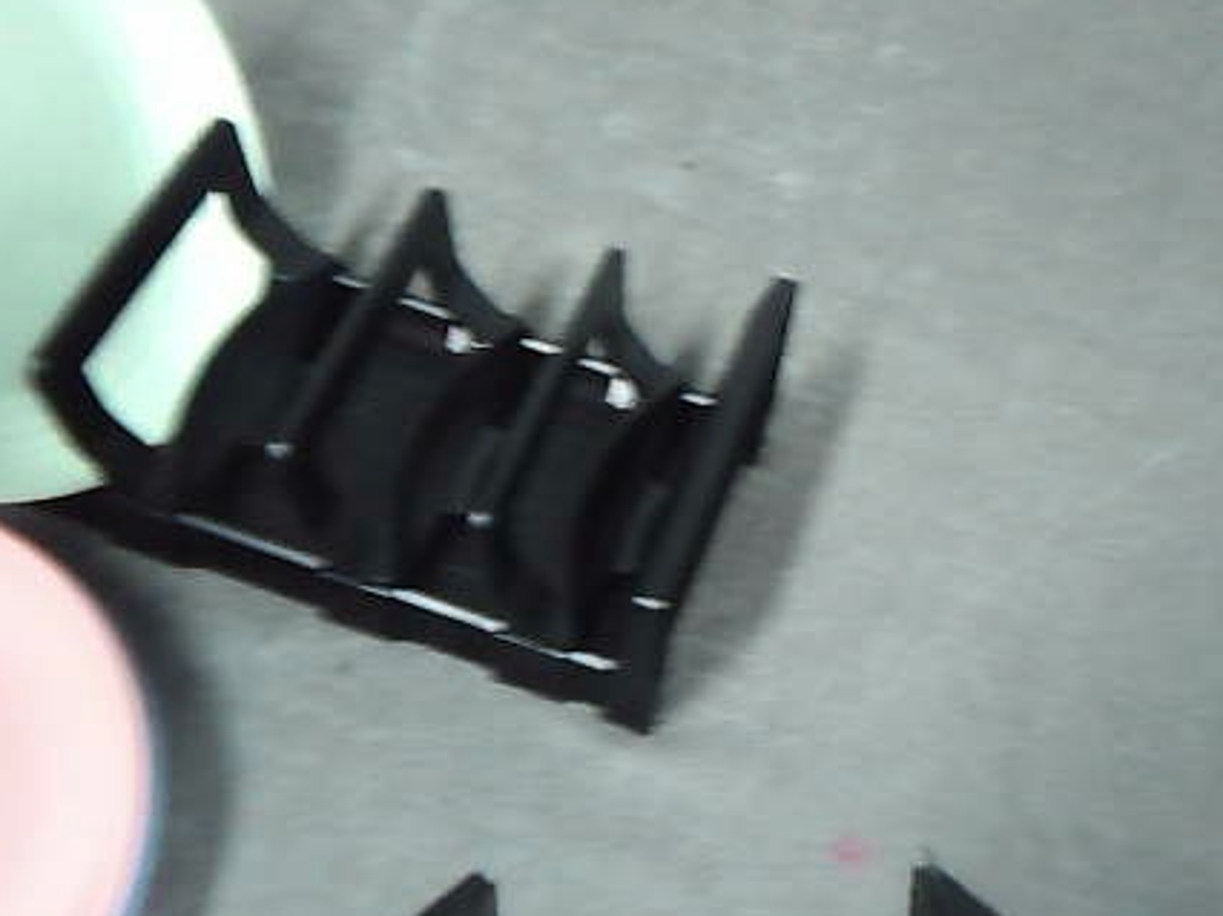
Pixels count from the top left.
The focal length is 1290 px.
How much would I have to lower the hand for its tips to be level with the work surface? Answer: 238 millimetres
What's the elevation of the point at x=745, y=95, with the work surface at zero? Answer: 0 millimetres
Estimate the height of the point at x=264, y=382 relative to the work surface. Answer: 19 millimetres
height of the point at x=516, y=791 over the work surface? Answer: 0 millimetres
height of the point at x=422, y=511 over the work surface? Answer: 20 millimetres
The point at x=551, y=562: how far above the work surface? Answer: 28 millimetres
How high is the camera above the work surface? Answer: 361 millimetres
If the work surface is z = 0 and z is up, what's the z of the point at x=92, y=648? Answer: 30 millimetres
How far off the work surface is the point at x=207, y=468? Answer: 20 millimetres
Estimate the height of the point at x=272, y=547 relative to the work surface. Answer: 20 millimetres
